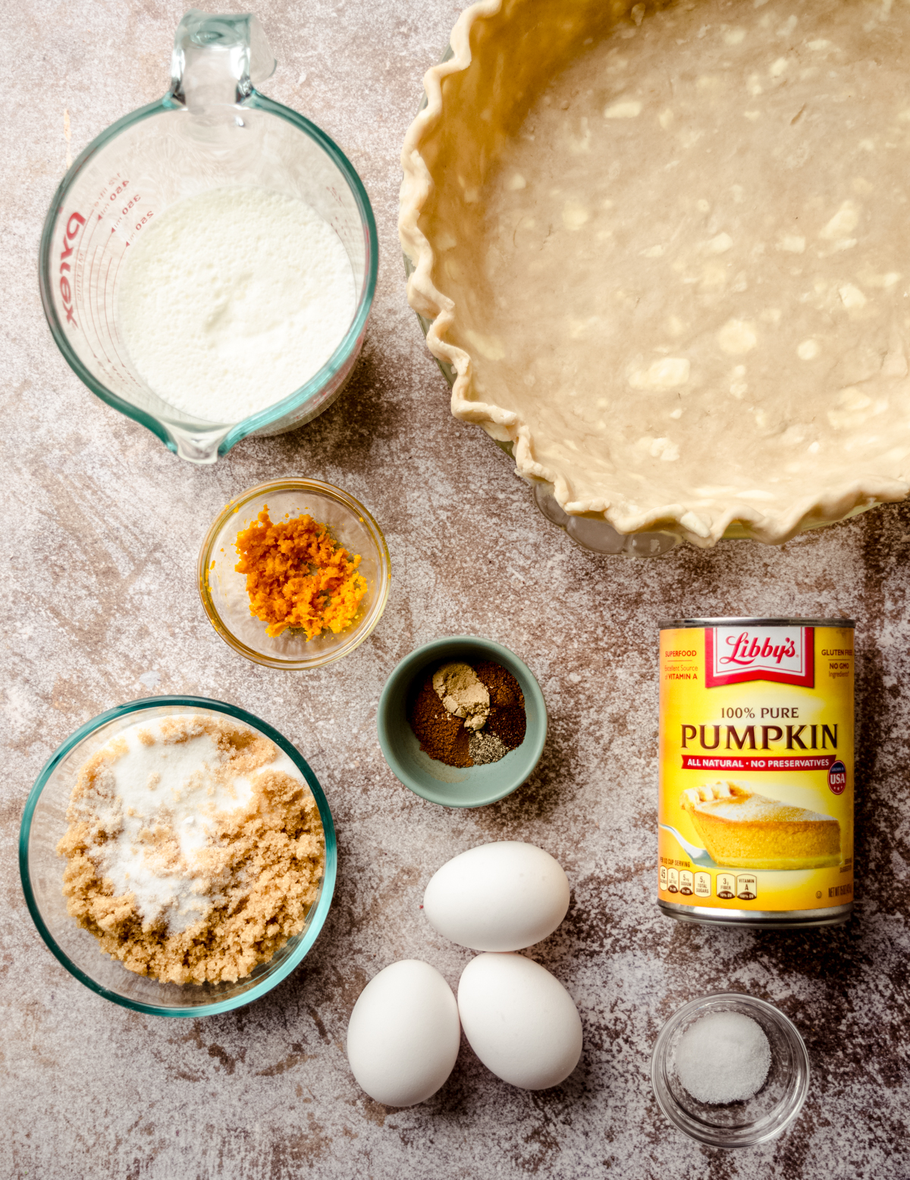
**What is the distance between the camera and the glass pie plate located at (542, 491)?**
Around 42.2 centimetres

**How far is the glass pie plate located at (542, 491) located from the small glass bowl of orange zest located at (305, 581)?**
Around 9.9 centimetres

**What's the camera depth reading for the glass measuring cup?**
Around 39.6 centimetres

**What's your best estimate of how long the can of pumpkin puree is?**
Around 10.6 centimetres

